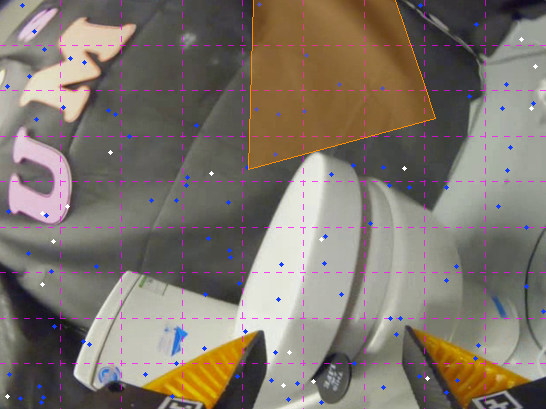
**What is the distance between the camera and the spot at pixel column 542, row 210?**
About 36.0 cm.

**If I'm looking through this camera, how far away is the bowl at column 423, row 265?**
About 20.8 cm.

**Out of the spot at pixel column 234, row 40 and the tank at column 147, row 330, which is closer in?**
The tank at column 147, row 330.

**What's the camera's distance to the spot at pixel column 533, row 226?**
About 37.1 cm.

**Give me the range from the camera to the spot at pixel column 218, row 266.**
About 79.0 cm.

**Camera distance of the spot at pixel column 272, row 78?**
About 71.1 cm.

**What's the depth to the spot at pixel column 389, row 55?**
About 66.6 cm.

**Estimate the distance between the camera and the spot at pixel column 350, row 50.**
About 68.2 cm.

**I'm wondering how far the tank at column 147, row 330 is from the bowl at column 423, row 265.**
About 52.5 cm.

